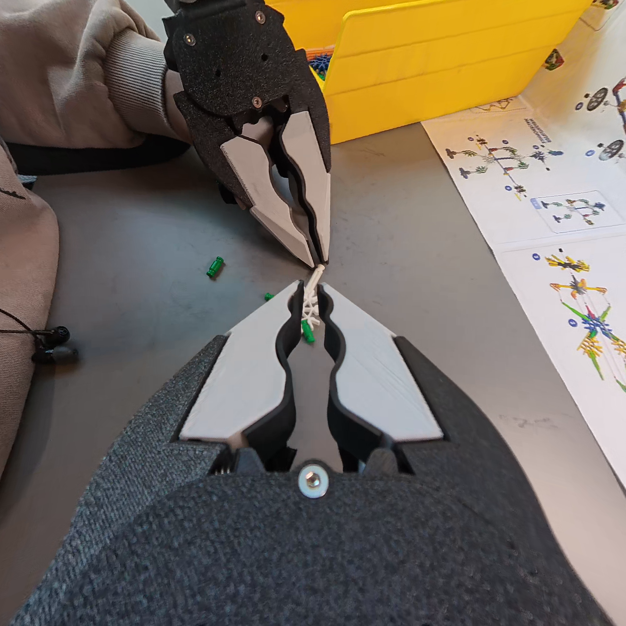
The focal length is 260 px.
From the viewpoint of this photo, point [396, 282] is 8 inches away.
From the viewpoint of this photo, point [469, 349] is 8 inches away.
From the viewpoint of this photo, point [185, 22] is 6 inches away.
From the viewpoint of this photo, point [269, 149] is 8 inches away.
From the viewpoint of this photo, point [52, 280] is 8 inches away.
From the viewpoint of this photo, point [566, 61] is 11 inches away.
